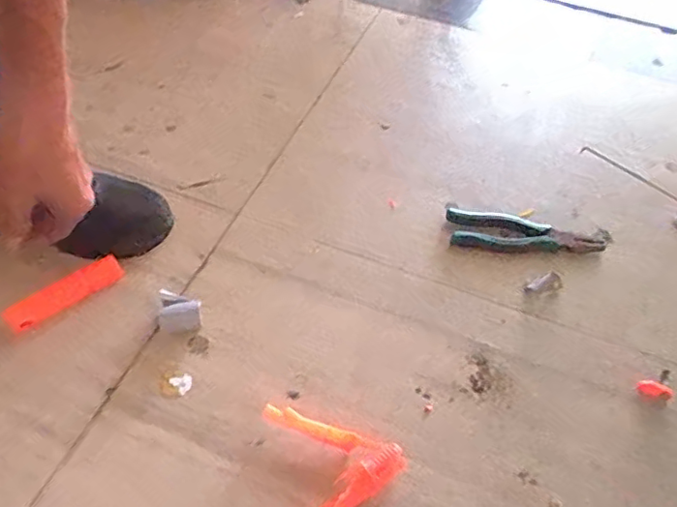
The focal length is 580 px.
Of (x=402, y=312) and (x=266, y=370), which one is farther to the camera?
(x=402, y=312)

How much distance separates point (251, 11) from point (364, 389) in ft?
2.50

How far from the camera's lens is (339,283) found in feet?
2.19

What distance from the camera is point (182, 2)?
103.1cm

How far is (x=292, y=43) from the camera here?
1.03 metres

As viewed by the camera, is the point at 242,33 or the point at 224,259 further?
the point at 242,33

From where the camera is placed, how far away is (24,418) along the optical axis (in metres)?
0.53

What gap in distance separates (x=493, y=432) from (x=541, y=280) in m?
0.20

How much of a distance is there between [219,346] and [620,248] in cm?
51.2

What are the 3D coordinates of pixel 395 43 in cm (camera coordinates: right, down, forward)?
(10.4, -38.5, 106.3)

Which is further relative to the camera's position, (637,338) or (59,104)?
(637,338)

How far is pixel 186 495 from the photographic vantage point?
1.644 ft

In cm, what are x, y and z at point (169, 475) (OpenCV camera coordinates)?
(-14.9, 19.5, 51.0)

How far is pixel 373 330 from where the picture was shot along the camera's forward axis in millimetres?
630

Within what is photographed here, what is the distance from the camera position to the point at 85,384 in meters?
0.56

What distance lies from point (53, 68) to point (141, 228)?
1.086ft

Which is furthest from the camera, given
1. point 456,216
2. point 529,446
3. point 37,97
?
point 456,216

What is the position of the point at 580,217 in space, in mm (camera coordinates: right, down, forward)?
(310, -46, 744)

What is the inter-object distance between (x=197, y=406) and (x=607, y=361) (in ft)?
1.40

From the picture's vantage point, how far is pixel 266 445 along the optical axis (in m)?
0.53

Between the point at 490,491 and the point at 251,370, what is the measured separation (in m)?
0.25

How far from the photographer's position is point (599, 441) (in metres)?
0.56

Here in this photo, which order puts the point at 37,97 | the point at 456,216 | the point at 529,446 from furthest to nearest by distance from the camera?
the point at 456,216
the point at 529,446
the point at 37,97
